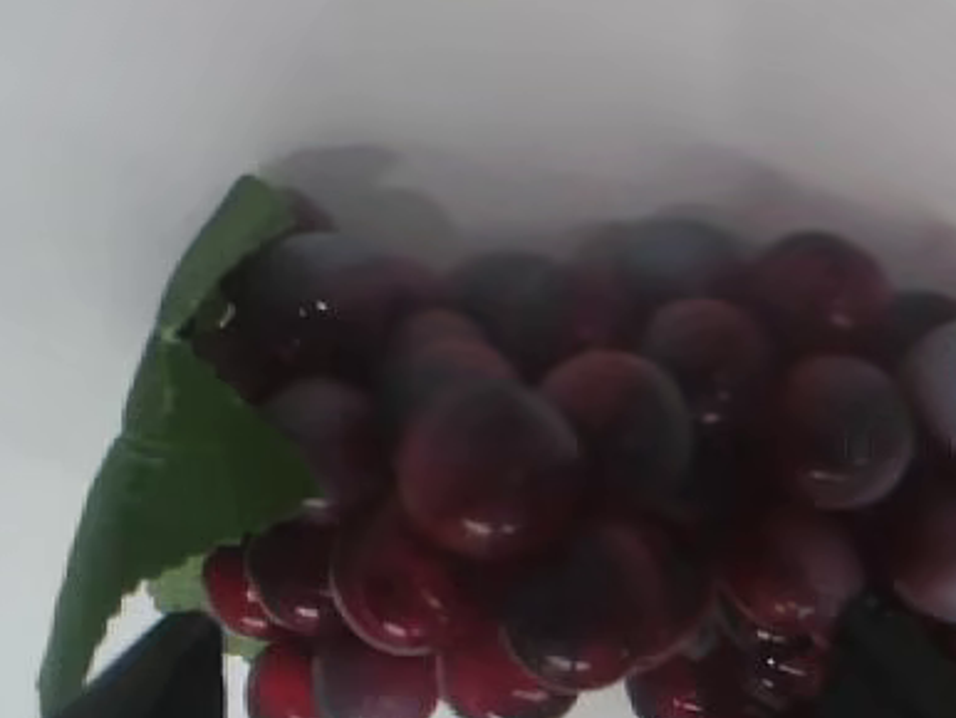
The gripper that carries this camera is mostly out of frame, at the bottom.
To line the gripper up with the grape at (x=489, y=456), it needs to move 0.3 cm left.
From the lens, the grape at (x=489, y=456) is about 11.7 cm away.
